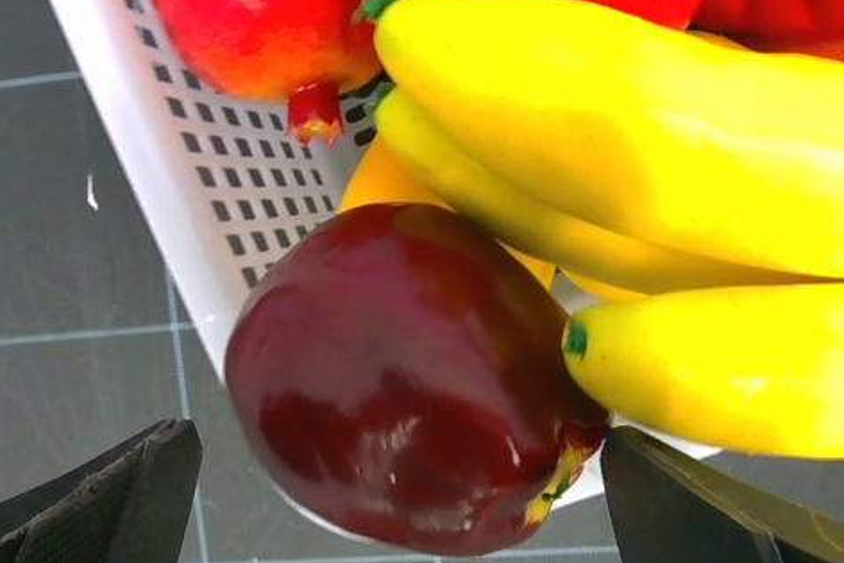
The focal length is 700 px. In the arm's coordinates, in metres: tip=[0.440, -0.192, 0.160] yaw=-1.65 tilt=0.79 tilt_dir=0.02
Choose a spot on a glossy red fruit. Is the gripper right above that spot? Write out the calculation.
Glossy red fruit: pixel (410, 404)
Going straight down, the gripper lands at: (398, 440)
Offset right in the picture ≈ 0.004 m
Offset up in the picture ≈ 0.010 m
Picture right, in the arm's axes = (cos(yaw), sin(yaw)) = (cos(-1.65), sin(-1.65)) = (-0.079, -0.997)
Picture up, in the arm's axes = (-sin(yaw), cos(yaw)) = (0.997, -0.079)
Move = offset right · picture right + offset up · picture up = 0.004 · (-0.079, -0.997) + 0.010 · (0.997, -0.079) = (0.010, -0.005) m
Target = tip + move = (0.440, -0.192) + (0.010, -0.005) = (0.450, -0.197) m
Length of the move = √(0.010² + (-0.005)²) = 0.011 m
Lined up (within 0.02 m)? 0.011 < 0.02, so yes
